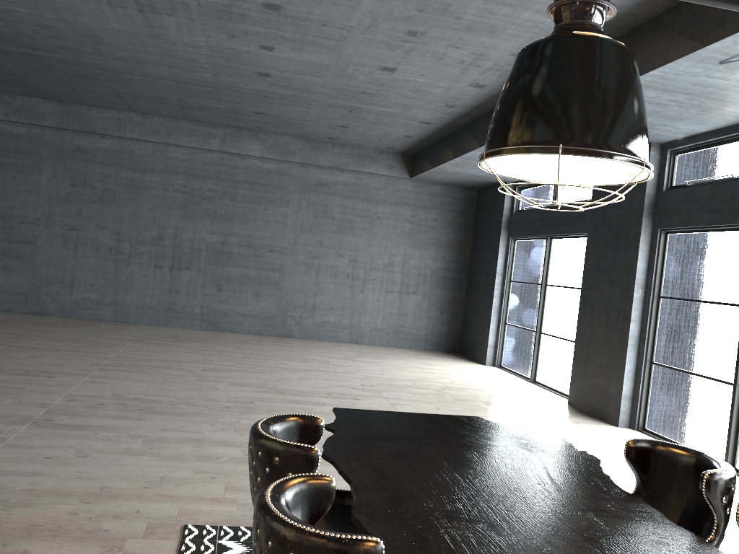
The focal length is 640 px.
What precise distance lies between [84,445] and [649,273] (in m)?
7.02

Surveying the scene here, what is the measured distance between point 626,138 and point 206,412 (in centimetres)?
571

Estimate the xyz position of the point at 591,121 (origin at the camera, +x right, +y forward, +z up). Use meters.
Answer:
(0.72, 2.08, 0.48)

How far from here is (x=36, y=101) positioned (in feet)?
41.8

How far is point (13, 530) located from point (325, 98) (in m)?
7.89

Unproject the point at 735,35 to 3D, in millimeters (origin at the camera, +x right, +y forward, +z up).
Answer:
(2797, 4887, 1794)

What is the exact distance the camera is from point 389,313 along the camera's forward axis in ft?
47.4

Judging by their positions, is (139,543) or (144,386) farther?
(144,386)

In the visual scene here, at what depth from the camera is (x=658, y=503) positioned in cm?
287

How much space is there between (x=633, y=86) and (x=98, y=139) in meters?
12.9

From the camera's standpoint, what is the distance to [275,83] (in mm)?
9644

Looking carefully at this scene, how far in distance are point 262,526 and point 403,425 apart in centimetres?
186

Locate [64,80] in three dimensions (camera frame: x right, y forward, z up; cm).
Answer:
(-524, 1099, 327)

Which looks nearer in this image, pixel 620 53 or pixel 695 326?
pixel 620 53

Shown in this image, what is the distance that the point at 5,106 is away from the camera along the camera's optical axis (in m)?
12.6

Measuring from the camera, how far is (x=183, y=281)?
1355 centimetres

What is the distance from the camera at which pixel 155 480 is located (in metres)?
4.72

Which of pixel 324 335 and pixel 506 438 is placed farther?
pixel 324 335

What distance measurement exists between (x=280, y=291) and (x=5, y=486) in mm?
9727

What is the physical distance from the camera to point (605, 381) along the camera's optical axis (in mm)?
8930

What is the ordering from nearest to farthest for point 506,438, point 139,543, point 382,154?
point 506,438, point 139,543, point 382,154

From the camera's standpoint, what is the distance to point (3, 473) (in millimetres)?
4511

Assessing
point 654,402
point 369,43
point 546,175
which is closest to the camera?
point 546,175
